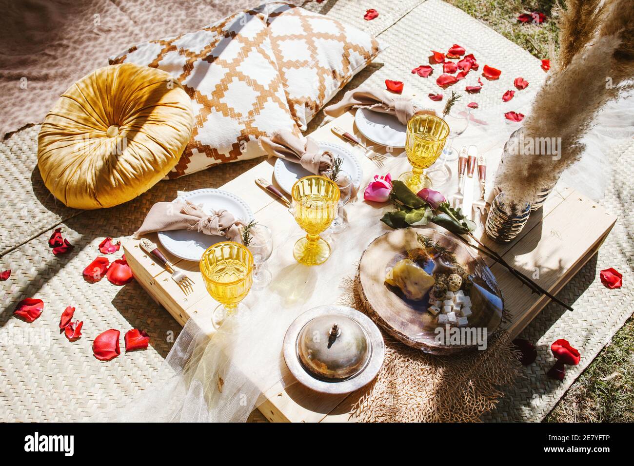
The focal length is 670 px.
Query: Depth check: is the gold velvet round cushion in front of pixel [168, 240] from the camera's point of view? Reply YES or NO.
Result: NO
Query: depth from camera for pixel [240, 353]
[meters] Reply in plain English.
Result: Its depth is about 1.16m.
Query: I want to know how far the white ceramic plate seen at [196, 239] is from the camera. [meters] Reply in plain English.
Result: It's 1.29m away.
Query: Is the wood slice platter seen at [416, 312] less than 1.9m from the camera? Reply YES or NO.
Result: YES
